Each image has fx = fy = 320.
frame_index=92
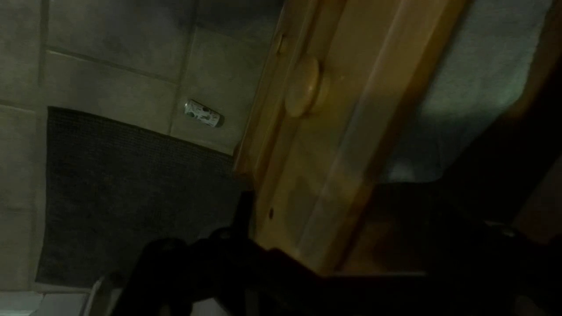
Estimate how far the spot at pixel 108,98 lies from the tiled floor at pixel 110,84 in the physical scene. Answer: approx. 3.9 centimetres
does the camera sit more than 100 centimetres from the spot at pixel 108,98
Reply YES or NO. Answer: NO
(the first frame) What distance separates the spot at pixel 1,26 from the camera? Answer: approx. 72.7 centimetres
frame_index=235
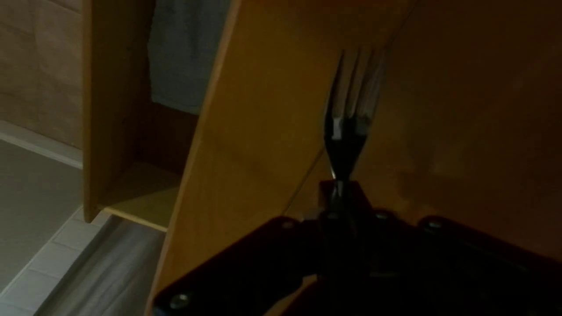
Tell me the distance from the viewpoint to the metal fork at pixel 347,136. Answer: approx. 14.9 centimetres
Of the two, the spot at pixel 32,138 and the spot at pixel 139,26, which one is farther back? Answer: the spot at pixel 32,138
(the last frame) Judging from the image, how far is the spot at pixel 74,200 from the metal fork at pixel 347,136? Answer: approx. 142.8 centimetres
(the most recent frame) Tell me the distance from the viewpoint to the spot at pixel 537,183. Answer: approx. 21.5 centimetres
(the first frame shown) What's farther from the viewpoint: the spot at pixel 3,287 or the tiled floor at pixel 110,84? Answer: the spot at pixel 3,287
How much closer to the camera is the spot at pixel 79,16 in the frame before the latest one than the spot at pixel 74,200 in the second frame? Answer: 52.4 centimetres
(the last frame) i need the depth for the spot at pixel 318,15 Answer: approx. 16.9 centimetres
